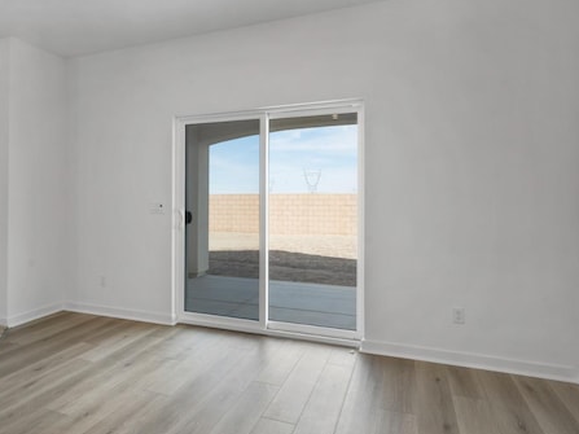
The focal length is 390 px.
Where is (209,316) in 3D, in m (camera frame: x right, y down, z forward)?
(-0.80, 0.97, 3.77)

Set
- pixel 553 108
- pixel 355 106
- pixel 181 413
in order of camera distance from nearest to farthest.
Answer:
pixel 181 413 → pixel 553 108 → pixel 355 106

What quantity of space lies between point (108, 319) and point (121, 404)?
1.83 metres

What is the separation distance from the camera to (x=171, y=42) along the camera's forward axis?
12.1ft

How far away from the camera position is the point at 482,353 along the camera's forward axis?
117 inches

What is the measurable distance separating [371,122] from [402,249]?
1047mm

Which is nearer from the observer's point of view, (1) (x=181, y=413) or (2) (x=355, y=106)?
(1) (x=181, y=413)

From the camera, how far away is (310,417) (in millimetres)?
2251

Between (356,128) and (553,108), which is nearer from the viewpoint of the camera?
(553,108)

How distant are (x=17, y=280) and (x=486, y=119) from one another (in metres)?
4.37

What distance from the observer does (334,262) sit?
4012 millimetres

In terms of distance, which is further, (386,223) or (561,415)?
(386,223)

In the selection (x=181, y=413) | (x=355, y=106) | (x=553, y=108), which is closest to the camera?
(x=181, y=413)

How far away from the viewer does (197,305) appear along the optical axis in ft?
12.6

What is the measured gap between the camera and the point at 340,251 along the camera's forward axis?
3.86 metres

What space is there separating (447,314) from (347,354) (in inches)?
32.3

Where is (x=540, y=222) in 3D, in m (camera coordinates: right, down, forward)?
(1.74, 0.03, 2.85)

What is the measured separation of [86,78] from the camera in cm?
403

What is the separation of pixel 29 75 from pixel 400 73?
141 inches

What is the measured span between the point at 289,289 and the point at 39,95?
3313 millimetres

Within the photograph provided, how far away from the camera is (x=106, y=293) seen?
4.00 metres

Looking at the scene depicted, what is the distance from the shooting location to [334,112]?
3.37 metres

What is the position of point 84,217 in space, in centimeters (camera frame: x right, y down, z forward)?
(-226, 0, 408)
